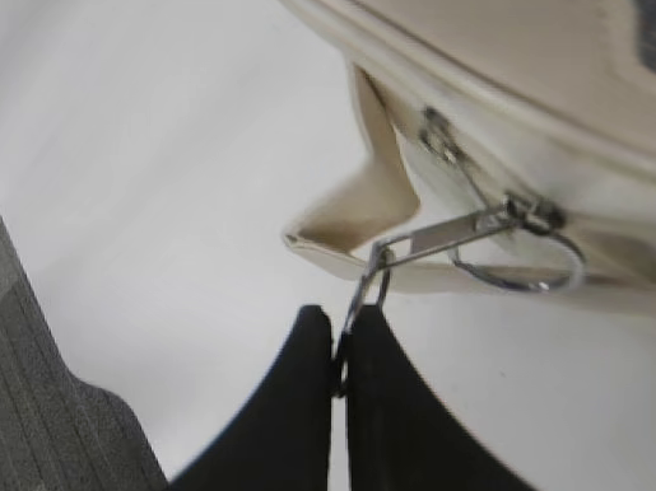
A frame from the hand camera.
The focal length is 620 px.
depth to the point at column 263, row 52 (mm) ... 316
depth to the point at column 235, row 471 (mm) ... 71
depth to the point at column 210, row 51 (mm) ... 335
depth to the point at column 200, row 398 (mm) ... 268
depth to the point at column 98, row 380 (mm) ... 305
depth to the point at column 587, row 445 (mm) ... 191
